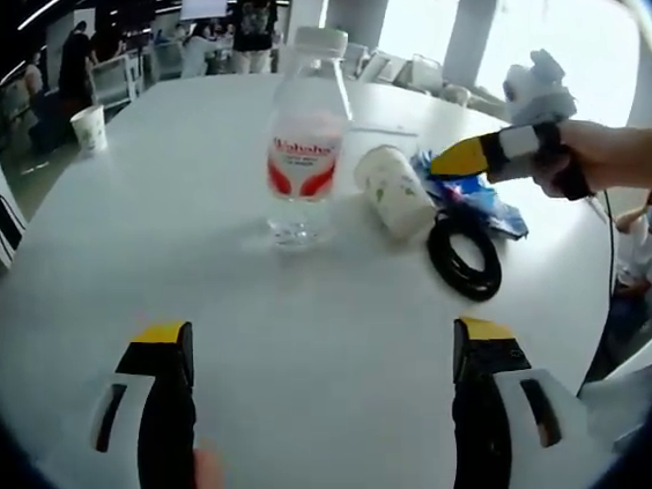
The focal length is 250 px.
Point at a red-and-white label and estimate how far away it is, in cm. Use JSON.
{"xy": [301, 163], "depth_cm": 15.3}
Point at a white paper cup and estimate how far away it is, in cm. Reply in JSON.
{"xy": [386, 177], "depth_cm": 23.2}
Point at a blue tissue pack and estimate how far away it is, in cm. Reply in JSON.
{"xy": [471, 194], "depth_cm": 26.5}
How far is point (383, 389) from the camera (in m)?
0.14
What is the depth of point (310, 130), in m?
0.14
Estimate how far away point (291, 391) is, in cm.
13.1
